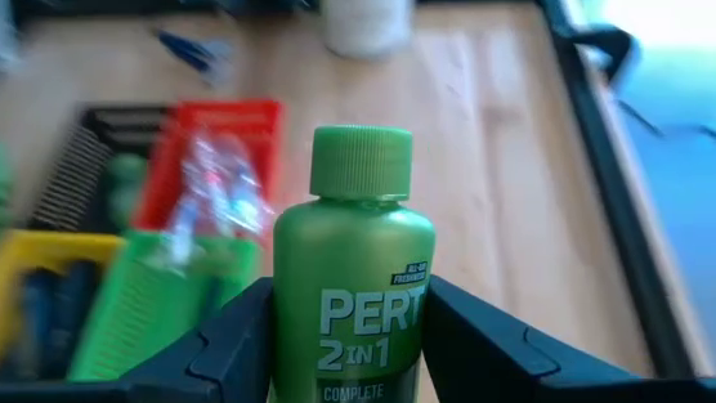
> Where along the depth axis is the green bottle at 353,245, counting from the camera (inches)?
Depth: 3 in.
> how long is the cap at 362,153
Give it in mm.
Best guess, 21 mm.
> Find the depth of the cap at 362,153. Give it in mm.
The depth is 86 mm.
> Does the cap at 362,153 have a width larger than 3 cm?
no
